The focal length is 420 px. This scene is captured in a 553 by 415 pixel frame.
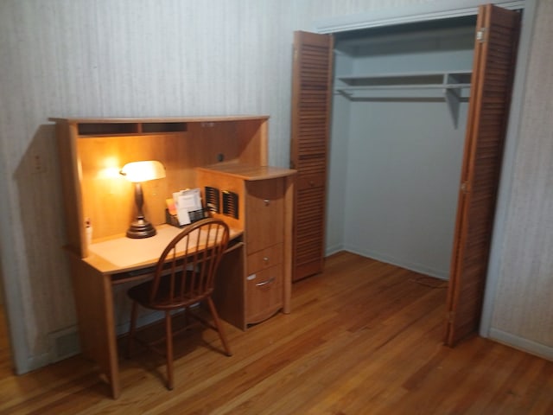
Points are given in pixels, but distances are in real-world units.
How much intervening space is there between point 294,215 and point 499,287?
5.08ft

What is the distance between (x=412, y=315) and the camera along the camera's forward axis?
307 cm

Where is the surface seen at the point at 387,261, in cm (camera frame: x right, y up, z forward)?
(106, -51, 404)

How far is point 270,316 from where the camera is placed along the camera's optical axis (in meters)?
2.98

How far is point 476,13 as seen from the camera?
2.69 meters

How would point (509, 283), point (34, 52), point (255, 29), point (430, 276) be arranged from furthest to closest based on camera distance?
point (430, 276)
point (255, 29)
point (509, 283)
point (34, 52)

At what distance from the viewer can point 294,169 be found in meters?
3.38

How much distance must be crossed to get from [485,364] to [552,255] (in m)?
0.75

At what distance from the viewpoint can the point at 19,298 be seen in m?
2.28

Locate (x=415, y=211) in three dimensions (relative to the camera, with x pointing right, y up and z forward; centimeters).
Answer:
(124, -3, 380)

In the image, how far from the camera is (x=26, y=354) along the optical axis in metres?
2.34

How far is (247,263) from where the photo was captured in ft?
8.98

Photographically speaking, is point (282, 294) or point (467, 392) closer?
point (467, 392)

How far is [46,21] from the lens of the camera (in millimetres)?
2152

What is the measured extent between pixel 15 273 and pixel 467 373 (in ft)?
8.38

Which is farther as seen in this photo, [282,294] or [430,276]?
[430,276]

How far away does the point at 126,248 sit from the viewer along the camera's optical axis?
234 cm

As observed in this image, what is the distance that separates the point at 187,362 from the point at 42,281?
925mm

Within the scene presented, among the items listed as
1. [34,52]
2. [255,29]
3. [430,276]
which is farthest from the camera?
[430,276]

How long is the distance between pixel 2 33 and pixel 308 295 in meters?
2.56

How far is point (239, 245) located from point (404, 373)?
121cm

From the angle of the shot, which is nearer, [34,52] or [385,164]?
[34,52]

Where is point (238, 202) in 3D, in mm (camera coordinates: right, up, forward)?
(-240, 30, 2645)
